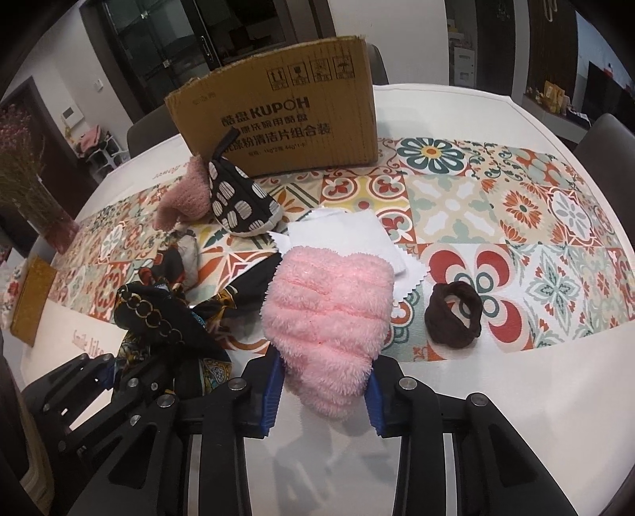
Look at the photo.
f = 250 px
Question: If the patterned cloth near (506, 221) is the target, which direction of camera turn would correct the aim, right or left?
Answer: right

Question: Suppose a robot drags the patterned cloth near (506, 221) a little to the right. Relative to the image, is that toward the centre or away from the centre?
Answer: away from the centre

